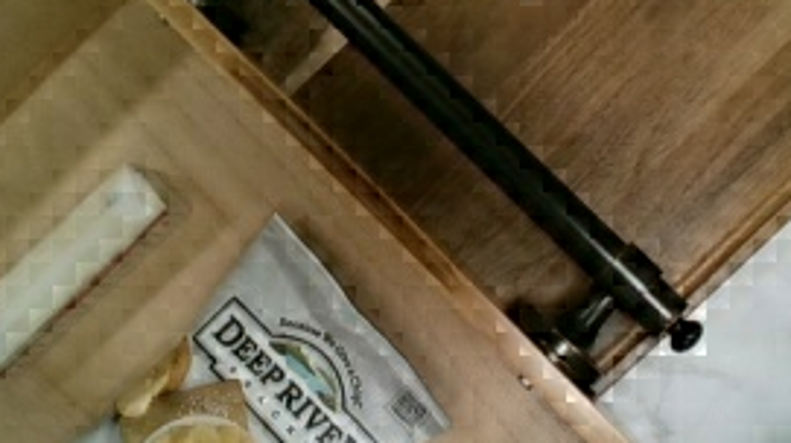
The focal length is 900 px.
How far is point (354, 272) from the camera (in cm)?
44.2
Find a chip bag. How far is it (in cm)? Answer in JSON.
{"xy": [261, 435], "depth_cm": 39.8}
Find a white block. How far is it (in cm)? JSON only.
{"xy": [56, 269], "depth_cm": 41.5}
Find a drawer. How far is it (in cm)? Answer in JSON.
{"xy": [156, 246], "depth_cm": 44.8}
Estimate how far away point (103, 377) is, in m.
0.443
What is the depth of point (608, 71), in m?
0.462
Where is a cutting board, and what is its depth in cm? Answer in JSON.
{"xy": [684, 115], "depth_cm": 45.8}
